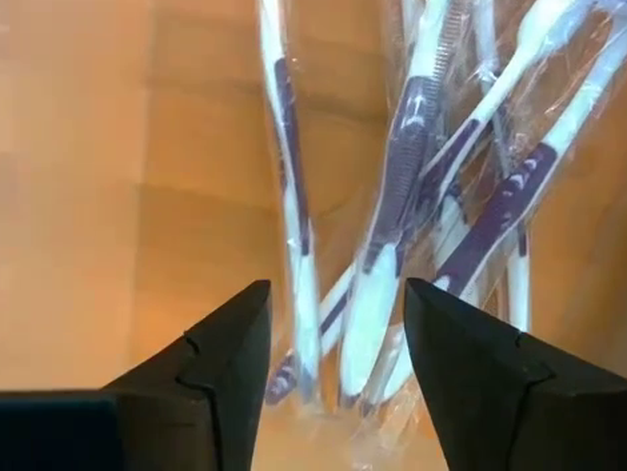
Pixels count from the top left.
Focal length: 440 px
<question>Along the approach direction, how far must the gripper still advance to reach the orange tray at (x=96, y=191)?</question>
<answer>About 5.7 cm.</answer>
<question>Tell me whether the orange tray at (x=96, y=191) is left or right of the end effector.</question>
<answer>That's left.</answer>
